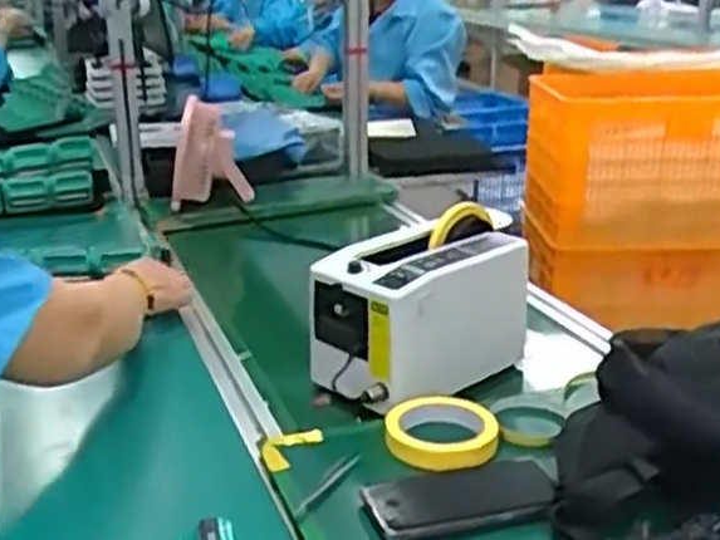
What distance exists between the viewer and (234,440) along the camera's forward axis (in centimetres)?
122.0

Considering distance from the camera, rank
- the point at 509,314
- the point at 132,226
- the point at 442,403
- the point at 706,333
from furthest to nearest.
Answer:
the point at 132,226 → the point at 509,314 → the point at 442,403 → the point at 706,333

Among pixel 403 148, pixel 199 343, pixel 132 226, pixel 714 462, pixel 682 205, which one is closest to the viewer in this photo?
pixel 714 462

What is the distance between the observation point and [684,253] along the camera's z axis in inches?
104.64

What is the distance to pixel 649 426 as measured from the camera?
73.7 cm

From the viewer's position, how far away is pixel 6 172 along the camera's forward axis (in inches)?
64.82

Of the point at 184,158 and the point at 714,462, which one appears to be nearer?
the point at 714,462

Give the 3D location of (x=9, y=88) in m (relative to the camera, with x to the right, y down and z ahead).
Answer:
(-1.025, -0.531, 2.657)

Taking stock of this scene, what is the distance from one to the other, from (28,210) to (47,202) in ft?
0.129

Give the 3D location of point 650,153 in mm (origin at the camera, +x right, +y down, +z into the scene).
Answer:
(824, -330, 2644)

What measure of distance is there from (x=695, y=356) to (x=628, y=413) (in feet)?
0.237

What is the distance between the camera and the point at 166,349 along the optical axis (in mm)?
1184

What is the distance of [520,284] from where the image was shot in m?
1.066

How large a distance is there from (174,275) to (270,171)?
809 millimetres

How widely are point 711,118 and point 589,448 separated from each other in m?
2.095

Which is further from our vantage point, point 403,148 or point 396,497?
point 403,148

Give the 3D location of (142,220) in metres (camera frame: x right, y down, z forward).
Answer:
(-0.404, -0.092, 1.697)

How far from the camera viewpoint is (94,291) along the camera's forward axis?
0.928 metres

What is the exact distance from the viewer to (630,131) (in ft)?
8.633

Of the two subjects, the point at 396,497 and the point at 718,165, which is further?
the point at 718,165

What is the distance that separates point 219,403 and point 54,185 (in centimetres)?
69.8

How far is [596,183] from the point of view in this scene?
2521mm

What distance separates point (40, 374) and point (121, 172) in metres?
1.128
